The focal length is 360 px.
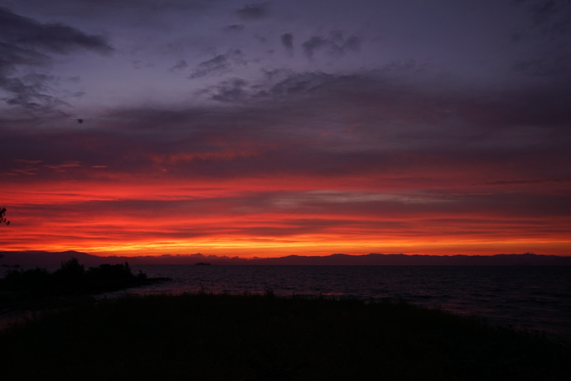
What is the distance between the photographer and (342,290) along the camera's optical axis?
4488 cm

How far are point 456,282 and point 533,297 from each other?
26364mm

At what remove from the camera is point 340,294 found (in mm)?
38219

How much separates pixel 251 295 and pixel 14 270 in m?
38.2

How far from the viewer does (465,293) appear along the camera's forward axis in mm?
42125

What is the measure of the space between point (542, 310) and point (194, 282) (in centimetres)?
5246

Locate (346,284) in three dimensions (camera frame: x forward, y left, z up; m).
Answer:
(58.16, -9.92, -15.27)

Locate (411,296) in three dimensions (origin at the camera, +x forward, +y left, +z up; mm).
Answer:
(37875, -13305, -11181)

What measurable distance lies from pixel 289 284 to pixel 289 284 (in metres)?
1.53

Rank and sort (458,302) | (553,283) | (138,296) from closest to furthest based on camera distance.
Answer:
(138,296), (458,302), (553,283)

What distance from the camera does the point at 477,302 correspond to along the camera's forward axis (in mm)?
33625

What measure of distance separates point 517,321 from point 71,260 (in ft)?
172

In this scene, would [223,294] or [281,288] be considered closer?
[223,294]

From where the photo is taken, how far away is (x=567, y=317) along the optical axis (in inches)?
1003

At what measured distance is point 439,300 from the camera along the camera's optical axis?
3428 cm

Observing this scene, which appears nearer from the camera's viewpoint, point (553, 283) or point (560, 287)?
point (560, 287)

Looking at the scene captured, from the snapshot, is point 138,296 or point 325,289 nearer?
point 138,296

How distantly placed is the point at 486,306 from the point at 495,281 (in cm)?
4569

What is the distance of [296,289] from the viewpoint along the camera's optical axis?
45.0m

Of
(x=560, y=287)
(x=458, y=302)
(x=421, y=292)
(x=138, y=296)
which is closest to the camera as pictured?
(x=138, y=296)

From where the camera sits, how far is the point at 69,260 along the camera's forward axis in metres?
50.1

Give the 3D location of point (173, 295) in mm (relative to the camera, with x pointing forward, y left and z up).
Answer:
(19703, 6154, -5786)

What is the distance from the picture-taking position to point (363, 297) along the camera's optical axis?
34.4m
